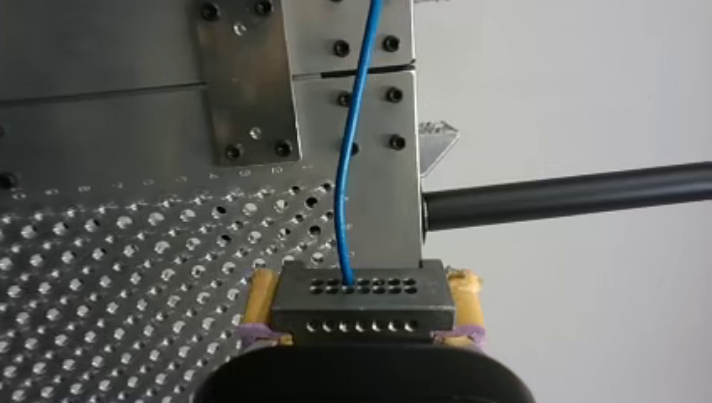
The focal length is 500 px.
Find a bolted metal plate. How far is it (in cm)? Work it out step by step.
Position in the image: (244, 83)
Edges: (205, 86), (291, 74)
Size in pixels = √((291 − 205)² + (86 − 74)²) = 87 px
Physical size ≈ 5.2 cm
Distance = focal length × physical size / size in pixels = 500 × 5.2 / 87 = 29.9 cm
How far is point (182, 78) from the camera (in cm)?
30.2
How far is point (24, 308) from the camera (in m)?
0.339
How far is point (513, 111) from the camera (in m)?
0.554
